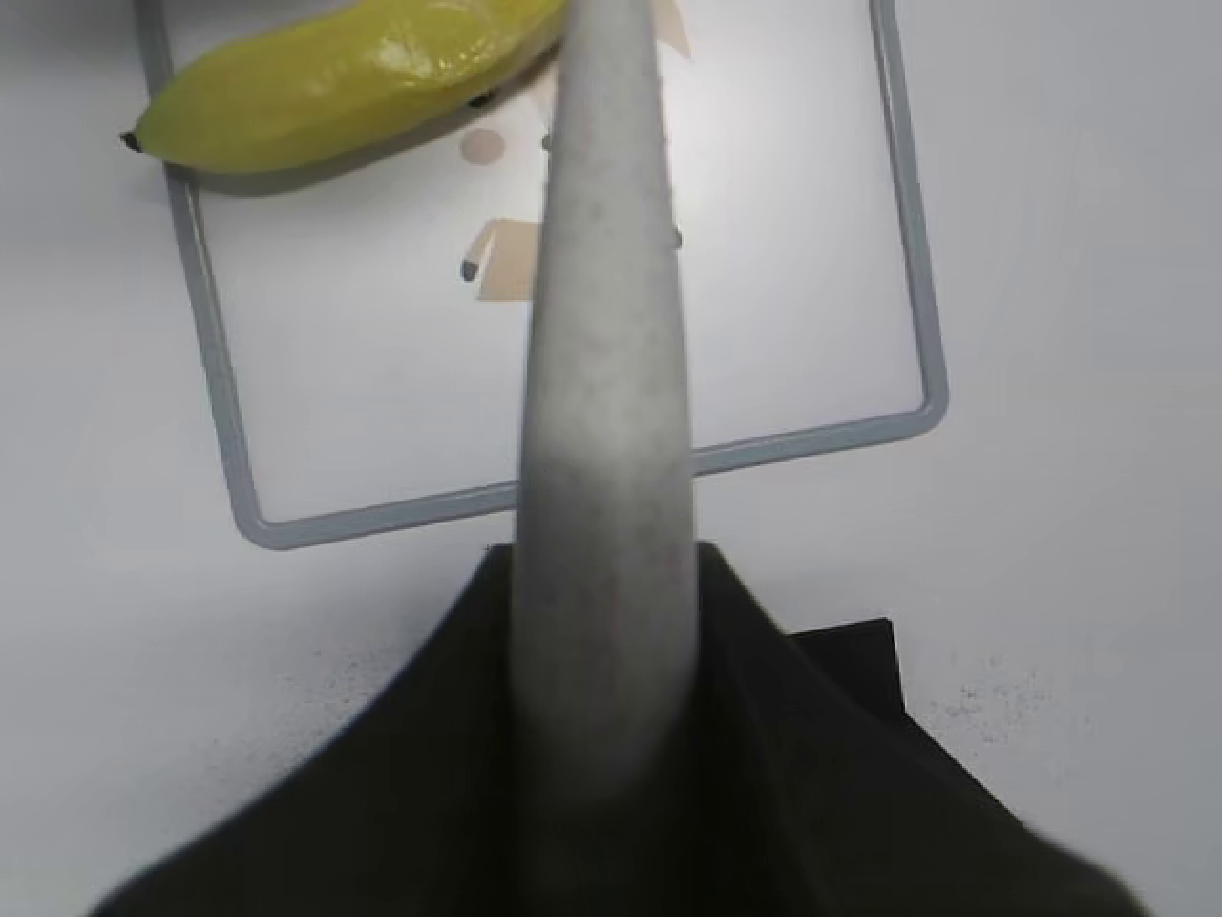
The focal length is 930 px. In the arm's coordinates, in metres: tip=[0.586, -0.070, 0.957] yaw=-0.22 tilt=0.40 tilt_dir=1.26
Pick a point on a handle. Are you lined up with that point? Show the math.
Handle: at (602, 384)
Spot straight below the gripper: (605, 620)
Gap right in the image ≈ -0.001 m
Gap up in the image ≈ 0.029 m
Image right, in the arm's axes = (cos(yaw), sin(yaw)) = (cos(-0.22), sin(-0.22)) = (0.976, -0.218)
Image up, in the arm's axes = (-sin(yaw), cos(yaw)) = (0.218, 0.976)
Move = gap right × image right + gap up × image up = -0.001 × (0.976, -0.218) + 0.029 × (0.218, 0.976) = (0.005, 0.029) m
New position = tip + move = (0.586, -0.070) + (0.005, 0.029) = (0.591, -0.041) m
Length of the move = √(0.005² + 0.029²) = 0.029 m
Lined up (within 0.02 m)? 0.029 ≥ 0.02, so no
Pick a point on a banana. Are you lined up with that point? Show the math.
Banana: at (344, 75)
Spot straight below the gripper: (605, 620)
Gap right in the image ≈ -0.060 m
Gap up in the image ≈ 0.114 m
Image right, in the arm's axes = (cos(yaw), sin(yaw)) = (cos(-0.22), sin(-0.22)) = (0.976, -0.218)
Image up, in the arm's axes = (-sin(yaw), cos(yaw)) = (0.218, 0.976)
Move = gap right × image right + gap up × image up = -0.060 × (0.976, -0.218) + 0.114 × (0.218, 0.976) = (-0.034, 0.124) m
New position = tip + move = (0.586, -0.070) + (-0.034, 0.124) = (0.552, 0.054) m
Length of the move = √((-0.034)² + 0.124²) = 0.129 m
Lined up (within 0.02 m)? 0.129 ≥ 0.02, so no
